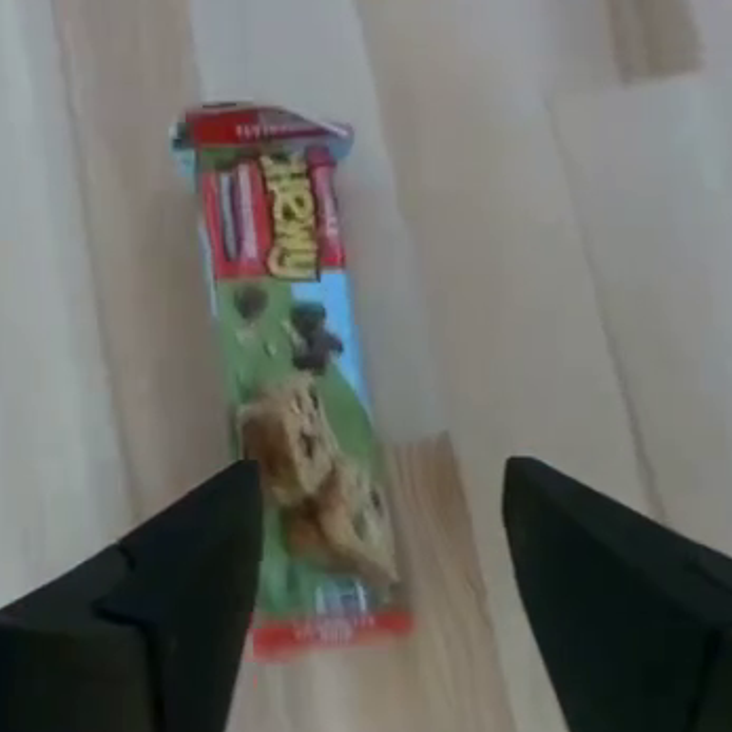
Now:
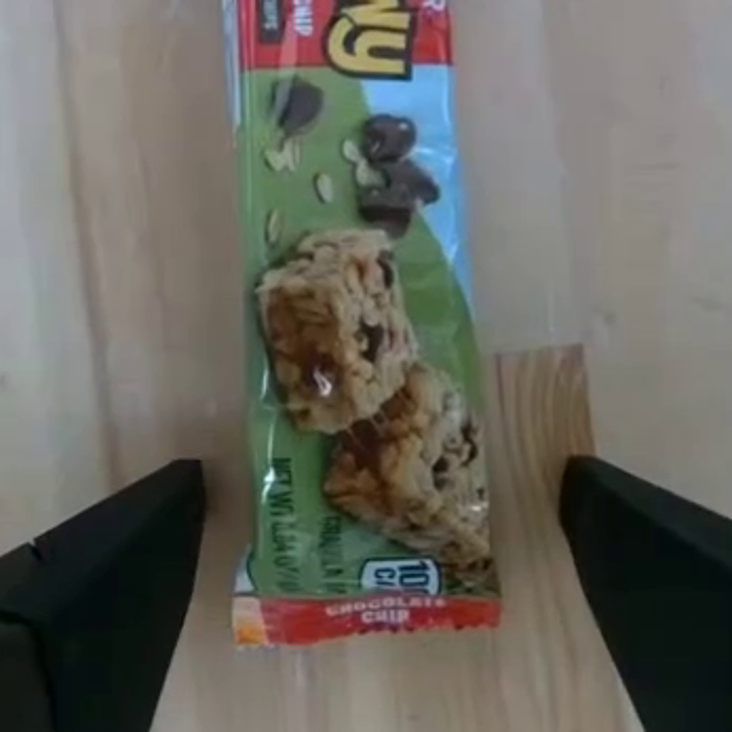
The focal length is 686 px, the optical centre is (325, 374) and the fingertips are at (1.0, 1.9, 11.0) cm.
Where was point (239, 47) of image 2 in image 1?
[212, 265]
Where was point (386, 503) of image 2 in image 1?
[327, 551]
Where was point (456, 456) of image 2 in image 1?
[370, 515]
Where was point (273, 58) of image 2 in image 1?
[233, 271]
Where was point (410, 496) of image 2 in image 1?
[342, 545]
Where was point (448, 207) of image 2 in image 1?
[349, 354]
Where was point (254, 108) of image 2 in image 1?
[224, 304]
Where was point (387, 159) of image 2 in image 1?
[309, 329]
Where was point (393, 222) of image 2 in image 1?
[315, 367]
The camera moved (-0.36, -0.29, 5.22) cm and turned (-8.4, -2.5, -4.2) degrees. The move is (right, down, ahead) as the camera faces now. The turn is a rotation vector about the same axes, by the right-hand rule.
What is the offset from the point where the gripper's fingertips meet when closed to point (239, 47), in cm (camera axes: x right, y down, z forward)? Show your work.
Match in image 1: (212, 265)
Lens distortion: small
Corrected for the turn = (212, 265) rotated by (8.4, 2.5, 4.2) degrees = (251, 152)
Shift in y = 152 − 47 = 105 px
Pixels from centre = 152 − 374 = -222 px
Depth = (focal length × move down − pixels from centre × move ahead) ÷ shift = (686 × (-0.29) − (-222) × 5.22) ÷ 105 = (-198.94 − (-1158.84)) ÷ 105 = 959.9 ÷ 105 = 9.1 cm
Right of the camera = (x − centre x) × depth ÷ focal length = (239 − 325) × 9.1 ÷ 686 = -1.1 cm
Down from the camera = (y − centre y) × depth ÷ focal length = (47 − 374) × 9.1 ÷ 686 = -4.3 cm
Offset = (right, down, depth) − fingertips = (-1.1, -4.3, 9.1) − (1.0, 1.9, 11.0) = (-2.1, -6.2, -1.9) cm
Between the fingers? no
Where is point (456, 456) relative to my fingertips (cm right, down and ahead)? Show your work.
Match in image 1: (370, 515)
Lens distortion: small
Corrected for the turn = (370, 515) rotated by (8.4, 2.5, 4.2) degrees = (392, 417)
Shift in x = 392 − 456 = -64 px
Pixels from centre = 392 − 325 = 67 px
Depth = (focal length × move right − pixels from centre × move ahead) ÷ shift = (686 × (-0.36) − 67 × 5.22) ÷ (-64) = (-246.96 − 349.74) ÷ (-64) = -596.7 ÷ (-64) = 9.3 cm
Right of the camera = (x − centre x) × depth ÷ focal length = (456 − 325) × 9.3 ÷ 686 = 1.8 cm
Down from the camera = (y − centre y) × depth ÷ focal length = (456 − 374) × 9.3 ÷ 686 = 1.1 cm
Offset = (right, down, depth) − fingertips = (1.8, 1.1, 9.3) − (1.0, 1.9, 11.0) = (0.8, -0.8, -1.7) cm
Between the fingers? maybe
